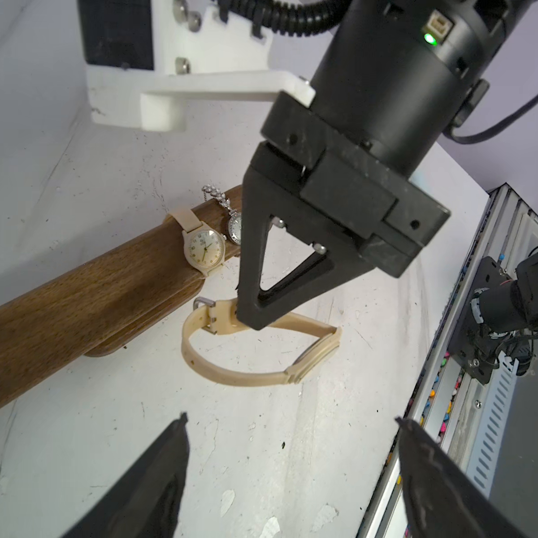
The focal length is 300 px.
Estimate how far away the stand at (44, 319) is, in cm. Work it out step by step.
Real size ≈ 4.8 cm
Edge pixels: (30, 291), (68, 363)
Size in pixels = sqrt((68 - 30)^2 + (363 - 291)^2) = 81 px
Distance from the camera = focal length * real size / size in pixels = 300 * 4.8 / 81 = 17.8 cm
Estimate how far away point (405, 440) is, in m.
0.09
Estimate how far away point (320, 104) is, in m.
0.11
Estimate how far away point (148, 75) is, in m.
0.11
